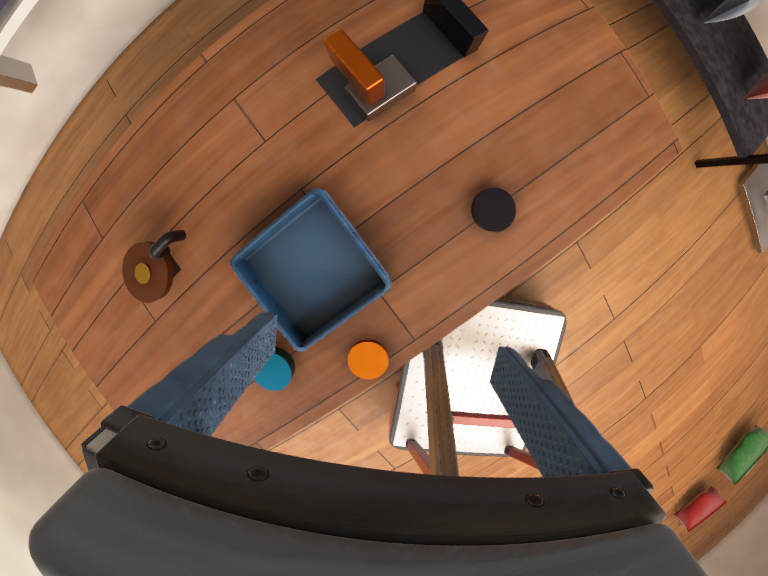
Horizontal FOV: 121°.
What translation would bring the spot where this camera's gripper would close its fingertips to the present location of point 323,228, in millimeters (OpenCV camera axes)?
(-93, -126, 336)

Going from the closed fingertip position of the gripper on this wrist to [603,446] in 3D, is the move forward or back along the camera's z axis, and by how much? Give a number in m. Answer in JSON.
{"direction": "back", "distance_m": 0.102}

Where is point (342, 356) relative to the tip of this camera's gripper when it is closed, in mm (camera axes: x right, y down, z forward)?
(-70, 77, 386)

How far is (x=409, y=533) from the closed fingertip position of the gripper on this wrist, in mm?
151

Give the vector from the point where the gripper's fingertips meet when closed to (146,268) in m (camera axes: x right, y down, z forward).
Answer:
(-0.380, -0.067, 0.288)

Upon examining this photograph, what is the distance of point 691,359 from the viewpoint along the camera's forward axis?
1364mm

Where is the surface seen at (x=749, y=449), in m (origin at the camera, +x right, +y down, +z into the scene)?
(2.288, 1.011, 1.274)

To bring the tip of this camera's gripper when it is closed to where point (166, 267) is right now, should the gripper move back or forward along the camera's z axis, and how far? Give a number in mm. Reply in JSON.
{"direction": "forward", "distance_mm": 293}

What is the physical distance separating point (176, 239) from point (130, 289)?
0.14 meters

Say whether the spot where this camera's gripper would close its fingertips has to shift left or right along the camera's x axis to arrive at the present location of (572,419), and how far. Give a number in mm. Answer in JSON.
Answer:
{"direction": "right", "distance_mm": 72}

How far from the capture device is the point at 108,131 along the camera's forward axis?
1.17 metres

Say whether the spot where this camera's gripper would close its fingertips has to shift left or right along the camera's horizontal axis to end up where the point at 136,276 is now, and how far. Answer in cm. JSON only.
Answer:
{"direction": "left", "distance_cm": 40.4}

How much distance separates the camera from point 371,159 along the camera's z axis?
52.7 centimetres

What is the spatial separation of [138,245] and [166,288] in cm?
8.7

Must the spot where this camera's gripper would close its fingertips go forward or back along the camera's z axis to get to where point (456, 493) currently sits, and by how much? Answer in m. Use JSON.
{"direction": "back", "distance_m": 0.139}

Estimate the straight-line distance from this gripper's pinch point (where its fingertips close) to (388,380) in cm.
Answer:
121.5

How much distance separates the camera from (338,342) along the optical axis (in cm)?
58.6

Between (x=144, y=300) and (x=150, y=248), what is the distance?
0.358 ft

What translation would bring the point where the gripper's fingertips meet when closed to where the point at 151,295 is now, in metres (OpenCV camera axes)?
(-0.379, -0.024, 0.302)

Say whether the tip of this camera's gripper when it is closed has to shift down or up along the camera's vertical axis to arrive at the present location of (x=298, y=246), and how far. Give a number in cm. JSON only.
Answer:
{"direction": "up", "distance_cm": 10.0}
